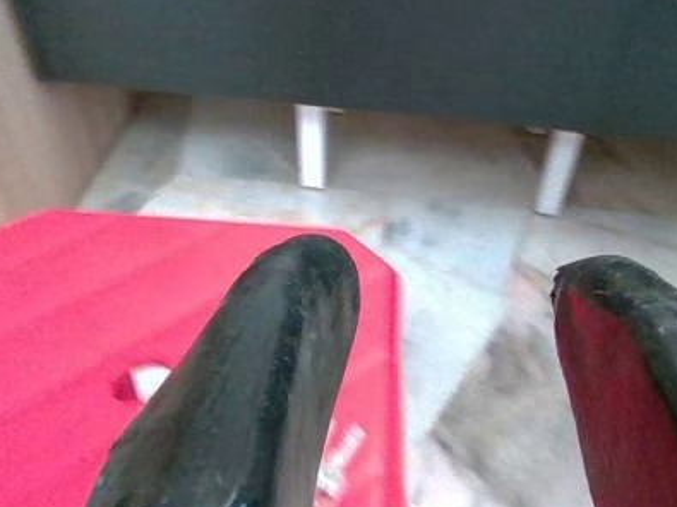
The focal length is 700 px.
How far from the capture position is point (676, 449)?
0.06 m

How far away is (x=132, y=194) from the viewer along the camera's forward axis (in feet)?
3.92

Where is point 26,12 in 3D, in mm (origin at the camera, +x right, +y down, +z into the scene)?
(-396, -307, 943)

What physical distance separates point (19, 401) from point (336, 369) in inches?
12.51

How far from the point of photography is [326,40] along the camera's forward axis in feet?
2.99

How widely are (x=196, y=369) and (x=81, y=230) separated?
0.41m

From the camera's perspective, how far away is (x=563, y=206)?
1.17 m

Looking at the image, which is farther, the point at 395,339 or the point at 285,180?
the point at 285,180

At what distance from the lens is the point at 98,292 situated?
1.343 feet

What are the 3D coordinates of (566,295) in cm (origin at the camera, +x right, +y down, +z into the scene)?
(3.2, 0.6, 9.4)

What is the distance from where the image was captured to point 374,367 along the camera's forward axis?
37.1cm

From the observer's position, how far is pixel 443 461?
2.706ft

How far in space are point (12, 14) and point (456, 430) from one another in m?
0.78

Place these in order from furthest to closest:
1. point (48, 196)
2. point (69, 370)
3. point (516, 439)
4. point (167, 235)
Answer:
point (48, 196) > point (516, 439) > point (167, 235) > point (69, 370)

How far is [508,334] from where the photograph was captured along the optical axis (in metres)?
0.96

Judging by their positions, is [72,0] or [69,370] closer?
[69,370]

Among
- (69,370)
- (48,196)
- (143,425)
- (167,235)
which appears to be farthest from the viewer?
(48,196)

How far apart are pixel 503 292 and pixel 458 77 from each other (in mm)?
322

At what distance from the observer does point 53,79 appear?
3.306 feet

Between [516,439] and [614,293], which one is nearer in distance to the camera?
[614,293]

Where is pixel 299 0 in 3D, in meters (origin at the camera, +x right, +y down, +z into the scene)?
(-0.047, -0.313, 0.881)

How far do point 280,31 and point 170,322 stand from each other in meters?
0.61

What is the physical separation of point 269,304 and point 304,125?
3.476 feet
